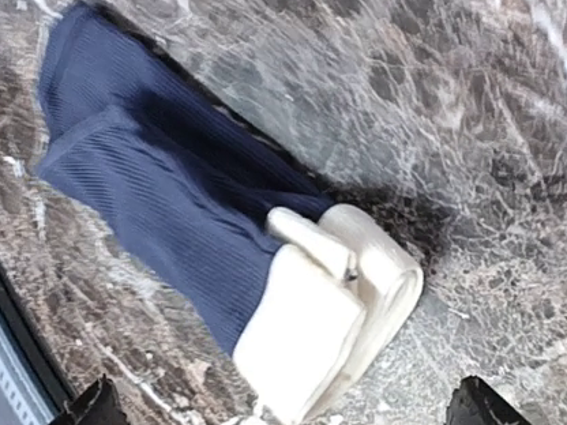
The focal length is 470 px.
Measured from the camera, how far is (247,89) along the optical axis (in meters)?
0.197

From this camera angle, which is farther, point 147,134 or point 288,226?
point 147,134

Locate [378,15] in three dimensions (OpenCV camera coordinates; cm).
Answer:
(3.6, -7.5, 16.4)

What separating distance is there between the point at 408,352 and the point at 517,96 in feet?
0.350

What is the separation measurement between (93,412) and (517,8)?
0.567ft

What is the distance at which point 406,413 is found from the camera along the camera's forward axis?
182 millimetres

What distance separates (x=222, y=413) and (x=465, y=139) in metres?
0.181

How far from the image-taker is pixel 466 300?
16.4 cm

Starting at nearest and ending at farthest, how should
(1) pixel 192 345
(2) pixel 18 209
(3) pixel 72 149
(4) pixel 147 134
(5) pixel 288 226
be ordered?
(5) pixel 288 226, (4) pixel 147 134, (3) pixel 72 149, (1) pixel 192 345, (2) pixel 18 209

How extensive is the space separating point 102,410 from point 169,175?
0.363 feet

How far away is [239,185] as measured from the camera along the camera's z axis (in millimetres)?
181

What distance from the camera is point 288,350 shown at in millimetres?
162

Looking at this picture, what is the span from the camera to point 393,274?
14.5 cm

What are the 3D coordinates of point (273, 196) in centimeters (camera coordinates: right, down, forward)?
(-0.4, -0.6, 17.8)

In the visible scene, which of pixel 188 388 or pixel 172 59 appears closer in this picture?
pixel 172 59

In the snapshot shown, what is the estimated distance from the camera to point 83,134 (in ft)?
0.660

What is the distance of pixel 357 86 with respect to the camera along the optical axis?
0.568 feet

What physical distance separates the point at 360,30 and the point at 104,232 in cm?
17.9

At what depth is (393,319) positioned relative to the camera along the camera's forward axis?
0.160 meters

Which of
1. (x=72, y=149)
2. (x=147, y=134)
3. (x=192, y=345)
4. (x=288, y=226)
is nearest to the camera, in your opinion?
(x=288, y=226)

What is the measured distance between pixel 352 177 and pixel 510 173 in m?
0.061

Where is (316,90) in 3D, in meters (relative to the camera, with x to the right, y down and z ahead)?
(0.013, -0.049, 0.181)

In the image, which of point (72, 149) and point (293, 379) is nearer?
point (293, 379)
